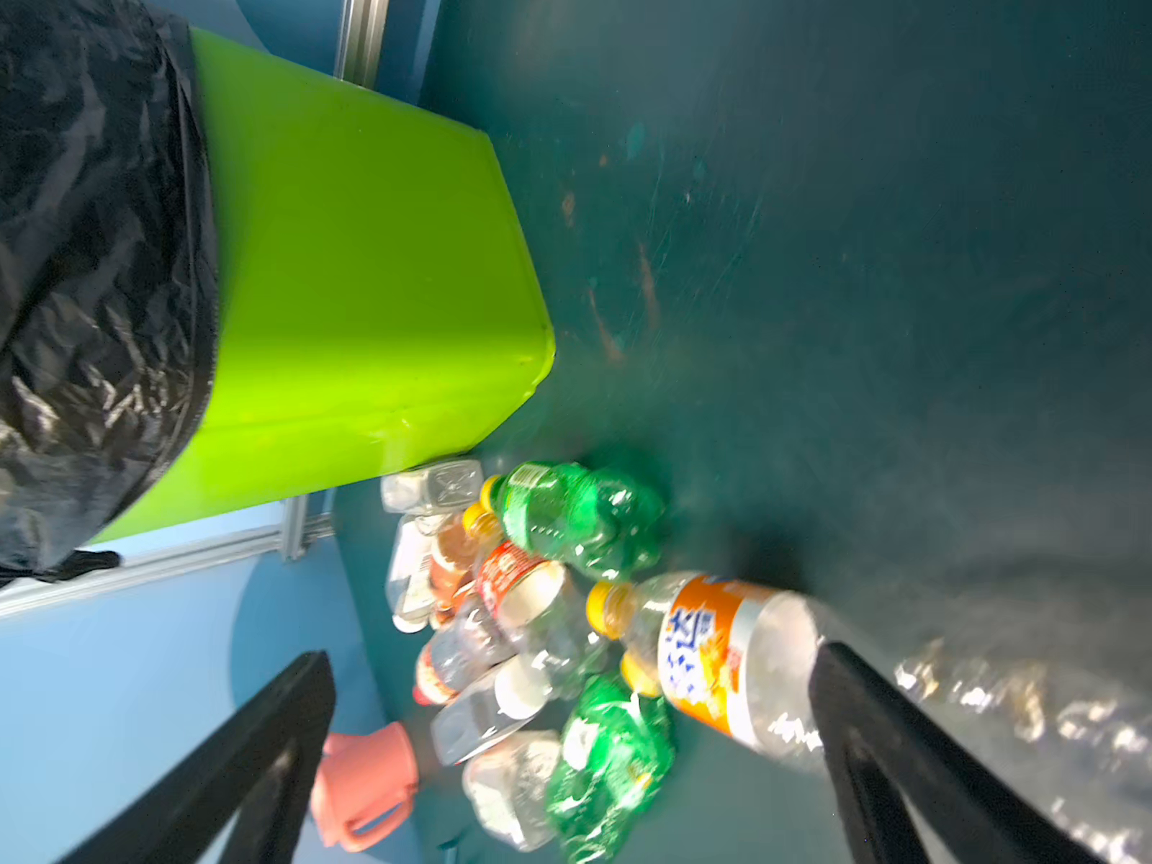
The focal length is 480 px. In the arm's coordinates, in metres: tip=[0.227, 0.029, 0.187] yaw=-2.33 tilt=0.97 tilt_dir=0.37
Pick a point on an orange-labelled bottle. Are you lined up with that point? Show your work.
Orange-labelled bottle: pixel (706, 657)
Where the gripper would land if it went straight down: (887, 494)
Offset right in the image ≈ -0.046 m
Offset up in the image ≈ -0.069 m
Image right, in the arm's axes = (cos(yaw), sin(yaw)) = (cos(-2.33), sin(-2.33)) = (-0.688, -0.725)
Image up, in the arm's axes = (-sin(yaw), cos(yaw)) = (0.725, -0.688)
Move = offset right × image right + offset up × image up = -0.046 × (-0.688, -0.725) + (-0.069) × (0.725, -0.688) = (-0.018, 0.081) m
Target = tip + move = (0.227, 0.029) + (-0.018, 0.081) = (0.209, 0.110) m
Length of the move = √((-0.018)² + 0.081²) = 0.083 m
Lined up (within 0.02 m)? 0.083 ≥ 0.02, so no
